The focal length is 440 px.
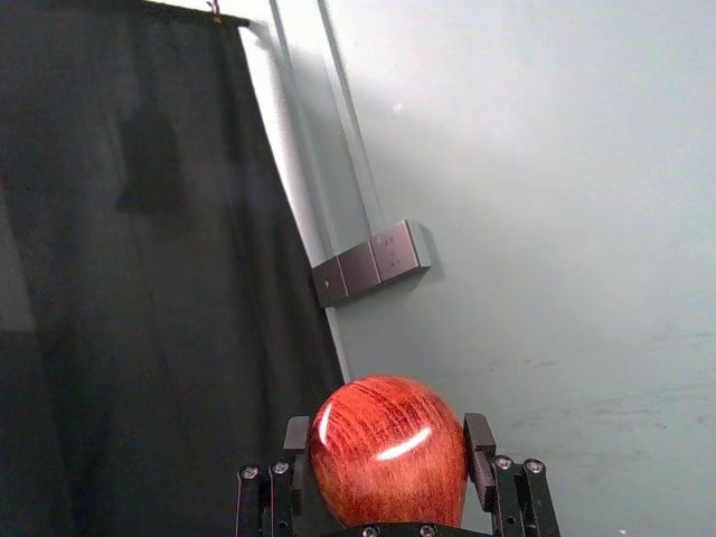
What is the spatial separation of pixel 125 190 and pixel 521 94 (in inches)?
27.94

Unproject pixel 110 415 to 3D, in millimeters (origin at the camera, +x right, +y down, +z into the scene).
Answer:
(-406, 241, 718)

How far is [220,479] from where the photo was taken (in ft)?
2.56

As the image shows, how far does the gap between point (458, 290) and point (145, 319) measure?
0.55 meters

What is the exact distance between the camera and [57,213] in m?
0.75

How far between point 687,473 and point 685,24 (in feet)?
1.79

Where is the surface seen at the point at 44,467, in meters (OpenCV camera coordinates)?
(-0.463, 0.293, 0.646)

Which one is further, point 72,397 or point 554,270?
point 72,397

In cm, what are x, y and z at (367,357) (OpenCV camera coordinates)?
(2.0, 17.7, 88.4)

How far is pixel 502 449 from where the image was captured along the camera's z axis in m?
0.70

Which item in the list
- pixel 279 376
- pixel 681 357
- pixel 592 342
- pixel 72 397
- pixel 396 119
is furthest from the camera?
pixel 279 376

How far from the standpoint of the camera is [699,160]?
516 mm

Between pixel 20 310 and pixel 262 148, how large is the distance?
0.55 metres

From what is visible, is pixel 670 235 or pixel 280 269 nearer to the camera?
pixel 670 235

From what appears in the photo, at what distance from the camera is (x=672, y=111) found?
532 mm

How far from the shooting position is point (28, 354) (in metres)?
0.68

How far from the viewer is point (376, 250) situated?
0.81 m

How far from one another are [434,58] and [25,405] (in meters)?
0.85

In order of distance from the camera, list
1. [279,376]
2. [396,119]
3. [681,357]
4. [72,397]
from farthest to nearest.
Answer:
[279,376] > [396,119] > [72,397] > [681,357]

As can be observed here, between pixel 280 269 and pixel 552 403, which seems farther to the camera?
pixel 280 269

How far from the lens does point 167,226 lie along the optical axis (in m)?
0.84

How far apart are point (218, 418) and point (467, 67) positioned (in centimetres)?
74.8

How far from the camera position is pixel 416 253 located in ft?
2.47
